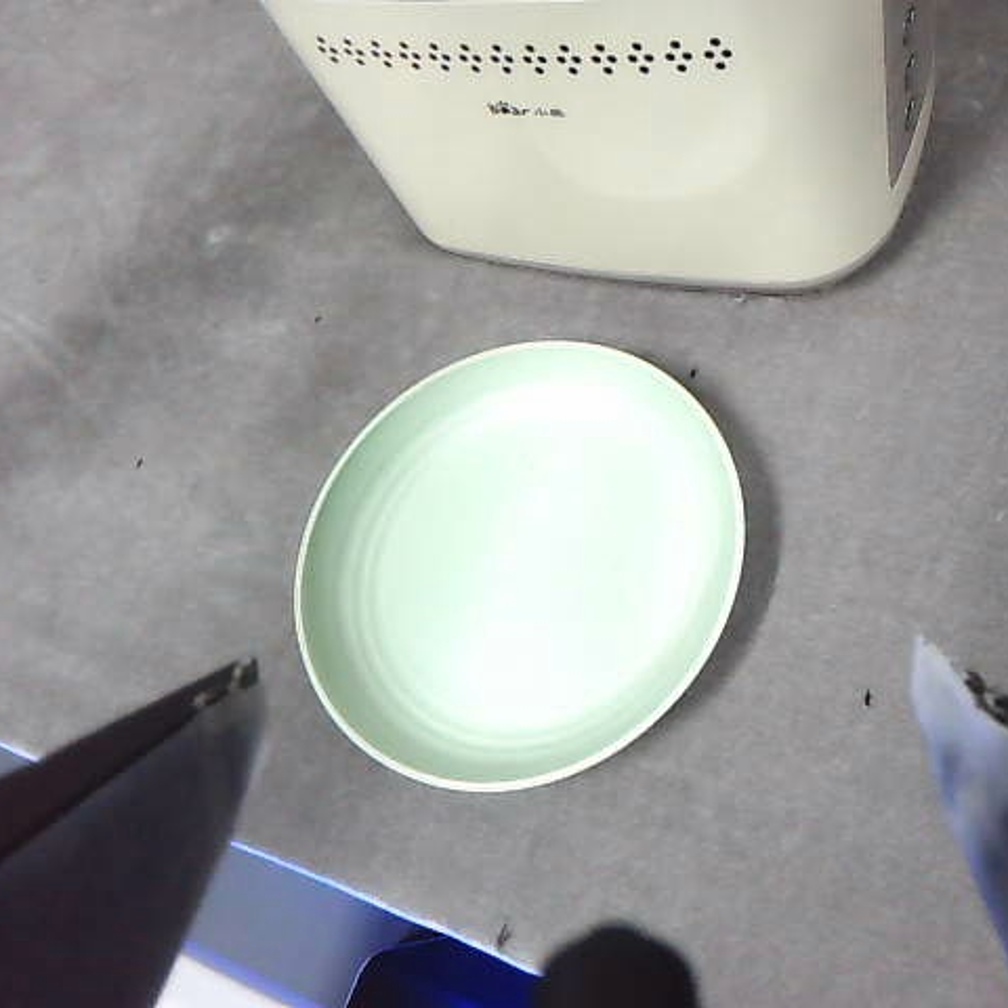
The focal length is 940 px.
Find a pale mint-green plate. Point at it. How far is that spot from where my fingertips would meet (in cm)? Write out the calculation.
Where the fingertips would meet: at (600, 683), depth ~ 13.4 cm
Pale mint-green plate: at (521, 555), depth ~ 41.7 cm
Ahead = object depth - fingertip depth = 41.7 - 13.4 = 28.3 cm
Right of the fingertips ~ -3.5 cm
Down from the fingertips ~ -0.2 cm
Total distance = sqrt(ahead**2 + right**2 + down**2) = sqrt(28.3**2 + (-3.5)**2 + (-0.2)**2) = 28.5 cm
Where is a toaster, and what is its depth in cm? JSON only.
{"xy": [664, 141], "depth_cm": 34.8}
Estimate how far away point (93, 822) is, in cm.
9.0
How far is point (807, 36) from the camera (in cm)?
30.0
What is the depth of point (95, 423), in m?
0.528
